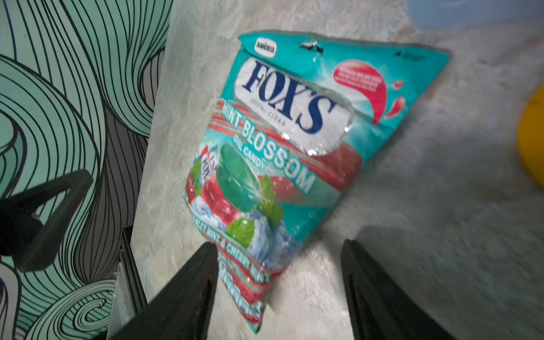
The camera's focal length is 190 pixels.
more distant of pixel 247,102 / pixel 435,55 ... pixel 247,102
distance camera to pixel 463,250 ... 0.070 m
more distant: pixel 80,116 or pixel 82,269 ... pixel 82,269
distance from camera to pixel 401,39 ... 0.089 m
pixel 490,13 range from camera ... 0.071 m
